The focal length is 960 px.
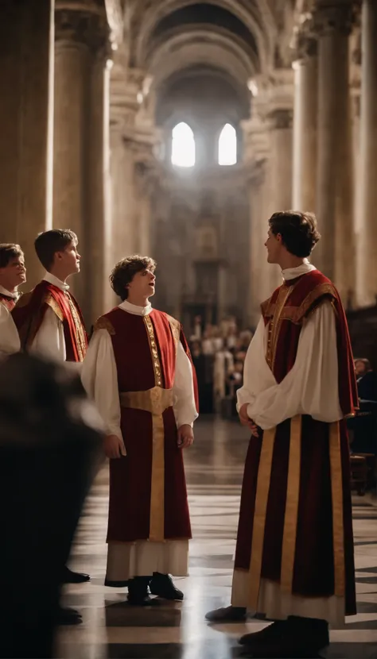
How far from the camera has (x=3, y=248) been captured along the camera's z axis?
17.5 ft

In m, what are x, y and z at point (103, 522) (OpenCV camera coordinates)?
(-0.66, 1.49, 7.45)

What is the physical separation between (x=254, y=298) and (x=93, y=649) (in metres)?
33.8

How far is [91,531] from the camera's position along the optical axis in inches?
274

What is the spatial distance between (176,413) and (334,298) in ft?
4.23

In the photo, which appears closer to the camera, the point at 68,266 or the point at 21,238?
the point at 68,266

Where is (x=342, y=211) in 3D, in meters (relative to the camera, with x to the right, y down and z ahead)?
(2.59, -1.99, 16.17)

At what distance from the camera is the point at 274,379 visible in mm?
4230

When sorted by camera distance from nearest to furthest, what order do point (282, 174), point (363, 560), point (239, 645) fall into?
point (239, 645)
point (363, 560)
point (282, 174)

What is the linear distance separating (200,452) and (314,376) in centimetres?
929

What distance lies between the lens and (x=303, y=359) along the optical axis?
13.4 ft

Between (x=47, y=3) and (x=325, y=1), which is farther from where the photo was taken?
(x=325, y=1)

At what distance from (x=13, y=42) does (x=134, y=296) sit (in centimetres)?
647

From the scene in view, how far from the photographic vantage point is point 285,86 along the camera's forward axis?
2628 centimetres

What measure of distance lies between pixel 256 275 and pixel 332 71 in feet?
60.6

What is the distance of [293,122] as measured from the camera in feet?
84.5

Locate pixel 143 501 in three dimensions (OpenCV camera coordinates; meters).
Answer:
(-0.23, 0.87, 4.88)

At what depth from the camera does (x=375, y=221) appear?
13.5 metres

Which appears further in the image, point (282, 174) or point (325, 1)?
point (282, 174)

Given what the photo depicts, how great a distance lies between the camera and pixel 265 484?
4.16 m

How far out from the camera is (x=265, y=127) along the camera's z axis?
29.8 meters

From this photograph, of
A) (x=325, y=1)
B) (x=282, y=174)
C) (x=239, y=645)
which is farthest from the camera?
(x=282, y=174)

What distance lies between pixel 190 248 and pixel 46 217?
32193 millimetres
